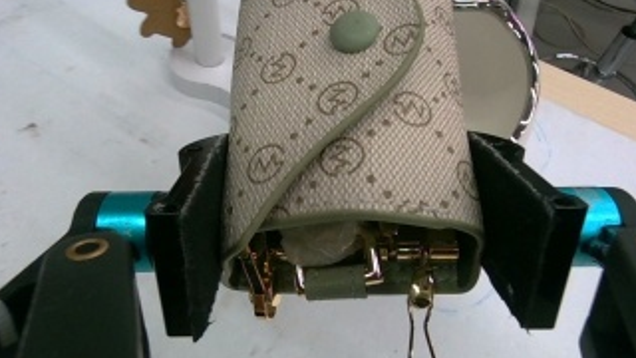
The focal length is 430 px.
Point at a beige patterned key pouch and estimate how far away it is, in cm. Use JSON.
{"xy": [350, 197], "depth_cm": 7.7}
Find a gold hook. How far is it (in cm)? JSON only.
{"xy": [422, 293], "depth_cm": 9.0}
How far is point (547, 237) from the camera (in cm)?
7.2
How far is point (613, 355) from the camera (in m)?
0.069
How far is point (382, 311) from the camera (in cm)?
22.6
